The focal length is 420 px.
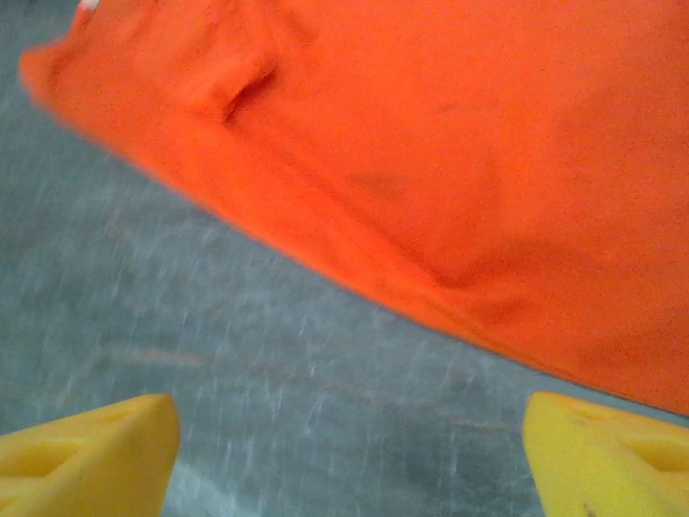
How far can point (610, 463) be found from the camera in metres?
0.064

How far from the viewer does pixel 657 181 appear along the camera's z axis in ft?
0.735

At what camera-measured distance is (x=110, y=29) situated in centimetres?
38.6

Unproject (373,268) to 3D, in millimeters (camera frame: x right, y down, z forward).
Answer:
(14, 8, 244)

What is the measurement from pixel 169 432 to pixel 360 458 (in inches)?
5.98

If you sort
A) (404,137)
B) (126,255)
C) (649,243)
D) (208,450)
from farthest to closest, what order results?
(126,255) → (404,137) → (208,450) → (649,243)

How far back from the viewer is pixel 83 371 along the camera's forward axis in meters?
0.281

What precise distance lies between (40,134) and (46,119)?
0.016 meters

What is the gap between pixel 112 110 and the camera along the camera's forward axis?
13.71 inches

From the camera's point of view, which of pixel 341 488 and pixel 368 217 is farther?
pixel 368 217

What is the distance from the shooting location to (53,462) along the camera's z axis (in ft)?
0.236

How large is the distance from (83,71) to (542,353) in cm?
43.1

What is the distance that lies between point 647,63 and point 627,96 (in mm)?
23

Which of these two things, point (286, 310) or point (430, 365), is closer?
point (430, 365)

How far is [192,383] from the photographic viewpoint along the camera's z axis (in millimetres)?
257

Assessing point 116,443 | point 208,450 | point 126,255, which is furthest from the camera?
point 126,255

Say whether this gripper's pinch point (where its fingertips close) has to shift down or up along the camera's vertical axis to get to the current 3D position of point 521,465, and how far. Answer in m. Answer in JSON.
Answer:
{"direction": "down", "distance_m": 0.065}

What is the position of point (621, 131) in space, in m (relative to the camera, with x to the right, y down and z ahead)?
(0.155, -0.070, 0.237)

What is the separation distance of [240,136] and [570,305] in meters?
0.238

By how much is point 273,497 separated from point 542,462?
0.181m

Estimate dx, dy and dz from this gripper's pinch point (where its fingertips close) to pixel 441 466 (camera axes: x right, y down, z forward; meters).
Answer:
(0.046, 0.070, 0.114)

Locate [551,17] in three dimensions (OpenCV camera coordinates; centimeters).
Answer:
(13.1, -15.3, 26.8)

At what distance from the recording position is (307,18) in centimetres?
33.0

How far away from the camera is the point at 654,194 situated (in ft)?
0.729

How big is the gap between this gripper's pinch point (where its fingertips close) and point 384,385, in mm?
140

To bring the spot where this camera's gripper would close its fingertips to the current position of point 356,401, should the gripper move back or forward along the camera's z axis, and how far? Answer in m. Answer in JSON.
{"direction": "forward", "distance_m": 0.135}

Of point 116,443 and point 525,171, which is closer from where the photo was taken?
point 116,443
